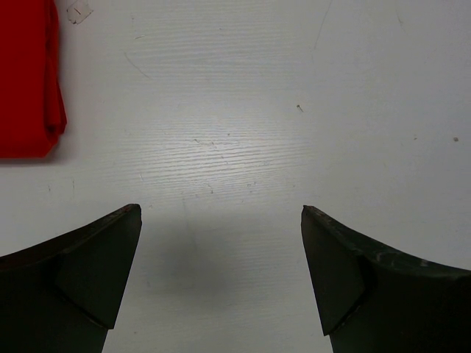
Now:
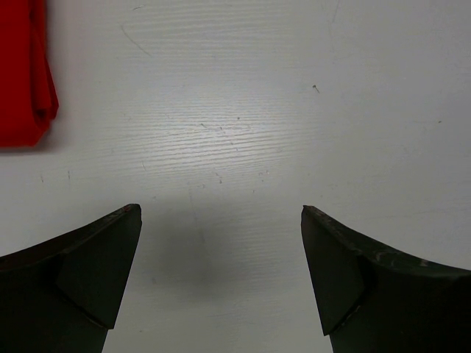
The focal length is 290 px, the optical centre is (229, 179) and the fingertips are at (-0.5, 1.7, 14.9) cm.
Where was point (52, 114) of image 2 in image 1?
[61, 129]
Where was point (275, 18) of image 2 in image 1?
[263, 46]
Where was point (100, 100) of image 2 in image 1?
[104, 117]
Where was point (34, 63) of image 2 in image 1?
[47, 86]
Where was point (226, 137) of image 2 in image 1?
[217, 152]
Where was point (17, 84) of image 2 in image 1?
[32, 104]
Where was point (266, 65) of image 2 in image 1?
[254, 87]
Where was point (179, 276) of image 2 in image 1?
[174, 281]
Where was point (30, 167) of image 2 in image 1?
[39, 177]
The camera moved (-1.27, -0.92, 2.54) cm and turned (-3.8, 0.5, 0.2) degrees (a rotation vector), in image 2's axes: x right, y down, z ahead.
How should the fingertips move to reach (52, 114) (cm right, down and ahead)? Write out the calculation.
In image 1: (61, 129)
Lens distortion: small
Corrected for the turn = (61, 129) rotated by (3.8, -0.5, -0.2) degrees = (55, 109)
Parallax in y = 109 - 114 = -5 px, too small to triangulate
Depth ≈ 26.5 cm
Right of the camera ≈ -16.4 cm
Down from the camera ≈ -6.0 cm
From the fingertips = (right, down, depth) - fingertips = (-16.4, -6.0, 26.5) - (-0.5, 1.7, 14.9) = (-15.9, -7.7, 11.6) cm
Between the fingers? no
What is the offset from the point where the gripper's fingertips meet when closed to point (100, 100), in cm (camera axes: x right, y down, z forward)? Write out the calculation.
In image 1: (104, 117)
Lens distortion: small
Corrected for the turn = (104, 117) rotated by (3.8, -0.5, -0.2) degrees = (99, 97)
Parallax in y = 97 - 100 = -3 px, too small to triangulate
Depth ≈ 27.7 cm
Right of the camera ≈ -12.5 cm
Down from the camera ≈ -7.6 cm
From the fingertips = (right, down, depth) - fingertips = (-12.5, -7.6, 27.7) - (-0.5, 1.7, 14.9) = (-12.0, -9.3, 12.8) cm
Between the fingers? no
